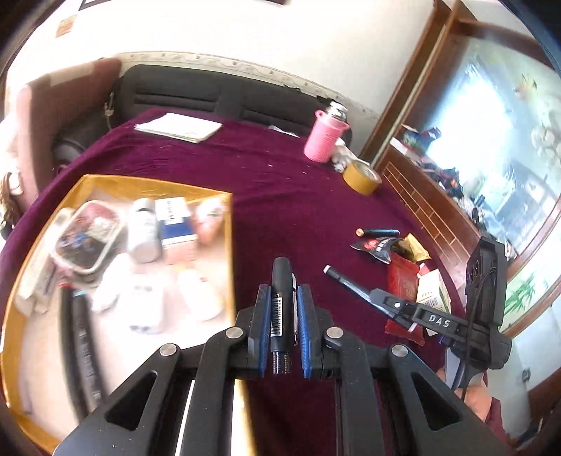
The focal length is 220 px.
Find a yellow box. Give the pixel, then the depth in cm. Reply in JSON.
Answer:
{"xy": [230, 245], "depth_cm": 21.3}

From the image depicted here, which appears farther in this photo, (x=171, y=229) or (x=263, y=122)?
(x=263, y=122)

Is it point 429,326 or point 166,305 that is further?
point 166,305

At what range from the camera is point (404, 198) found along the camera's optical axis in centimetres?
114.0

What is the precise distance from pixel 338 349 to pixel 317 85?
1.843m

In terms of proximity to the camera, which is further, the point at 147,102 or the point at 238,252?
the point at 147,102

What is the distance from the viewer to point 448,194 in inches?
34.07

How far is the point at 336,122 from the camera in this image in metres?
0.506

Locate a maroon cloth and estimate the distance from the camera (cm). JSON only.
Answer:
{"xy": [280, 182], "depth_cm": 42.3}

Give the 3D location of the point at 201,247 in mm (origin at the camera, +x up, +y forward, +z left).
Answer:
(-12, 239, 93)

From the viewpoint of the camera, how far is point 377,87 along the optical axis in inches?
55.04

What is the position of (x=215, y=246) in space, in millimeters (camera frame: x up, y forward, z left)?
(-11, 248, 78)

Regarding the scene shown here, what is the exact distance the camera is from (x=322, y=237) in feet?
1.127

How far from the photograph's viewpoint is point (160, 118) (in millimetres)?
470

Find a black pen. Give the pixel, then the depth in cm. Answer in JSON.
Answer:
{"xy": [281, 298], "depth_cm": 10.7}

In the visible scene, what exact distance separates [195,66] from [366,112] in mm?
1486

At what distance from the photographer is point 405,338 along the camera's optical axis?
9.72 inches

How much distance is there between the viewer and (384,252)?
1.043 ft

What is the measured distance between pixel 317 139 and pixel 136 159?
0.456m

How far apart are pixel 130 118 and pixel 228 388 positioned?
1.563m
